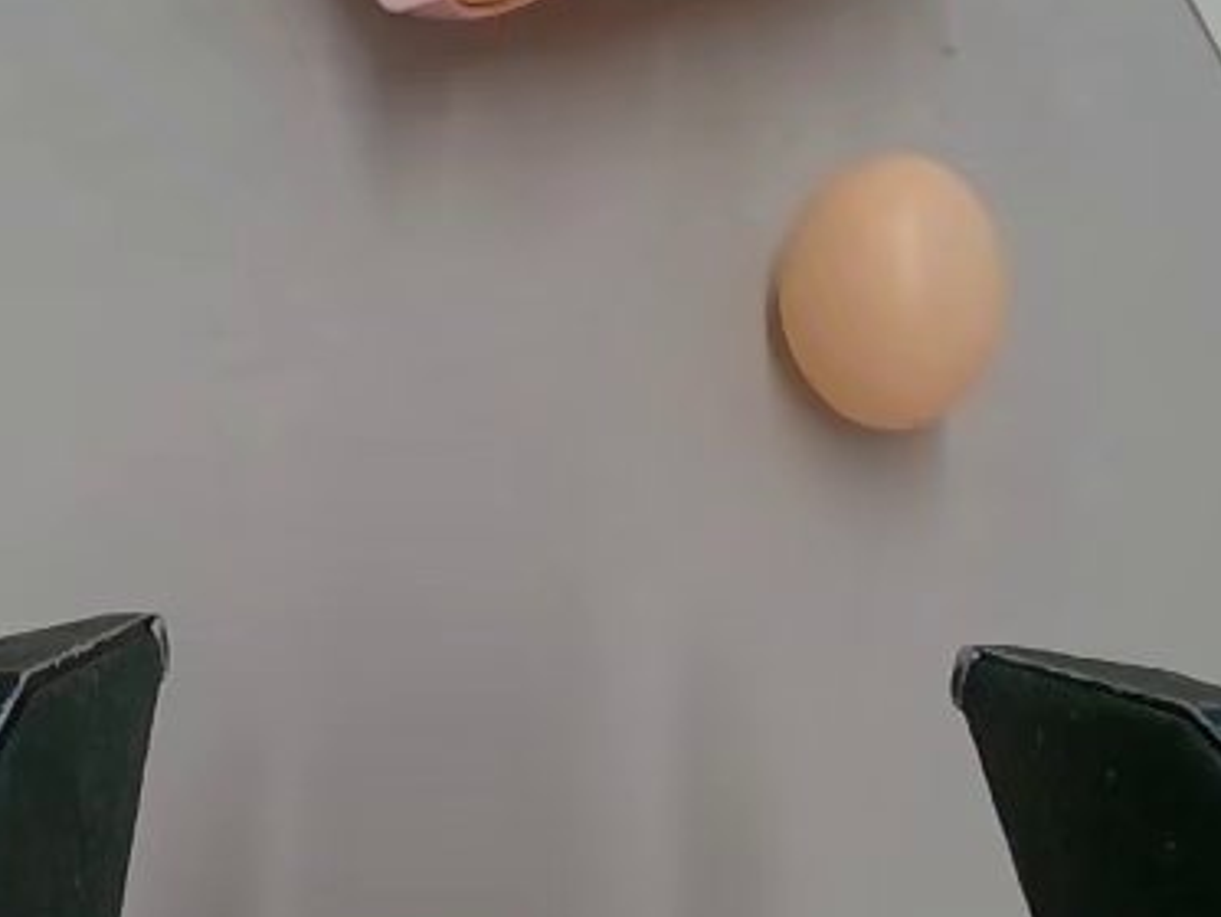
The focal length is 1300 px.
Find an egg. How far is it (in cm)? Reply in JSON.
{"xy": [892, 266], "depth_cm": 21.7}
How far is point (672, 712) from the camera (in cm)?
21.5
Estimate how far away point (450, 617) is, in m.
0.206
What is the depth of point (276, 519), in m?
0.201
